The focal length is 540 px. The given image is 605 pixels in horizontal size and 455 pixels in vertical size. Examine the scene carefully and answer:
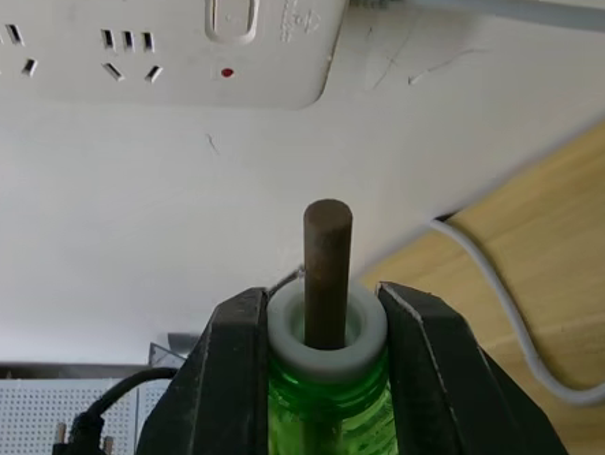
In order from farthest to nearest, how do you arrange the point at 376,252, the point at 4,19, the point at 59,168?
the point at 376,252 > the point at 59,168 > the point at 4,19

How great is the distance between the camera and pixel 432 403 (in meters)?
0.070

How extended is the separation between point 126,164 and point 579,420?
0.302 metres

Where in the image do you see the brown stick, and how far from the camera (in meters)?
[327, 261], 0.081 meters

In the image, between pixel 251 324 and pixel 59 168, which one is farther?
pixel 59 168

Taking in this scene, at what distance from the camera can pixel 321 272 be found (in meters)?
0.082

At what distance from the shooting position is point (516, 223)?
0.348 meters

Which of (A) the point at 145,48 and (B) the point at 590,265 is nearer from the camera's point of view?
(A) the point at 145,48

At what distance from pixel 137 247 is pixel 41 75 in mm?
343

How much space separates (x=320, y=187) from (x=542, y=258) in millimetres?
157

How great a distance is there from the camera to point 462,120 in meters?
0.311

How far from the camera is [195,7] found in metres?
0.159

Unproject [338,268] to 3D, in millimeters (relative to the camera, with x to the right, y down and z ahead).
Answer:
(5, 6, 82)

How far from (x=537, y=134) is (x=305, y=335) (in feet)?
0.935

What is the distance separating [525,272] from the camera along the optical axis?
335mm

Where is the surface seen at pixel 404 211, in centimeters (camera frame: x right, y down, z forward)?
(8.5, -1.3, 44.5)

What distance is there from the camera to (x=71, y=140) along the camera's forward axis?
1.016ft

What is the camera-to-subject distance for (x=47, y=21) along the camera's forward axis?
15.8cm
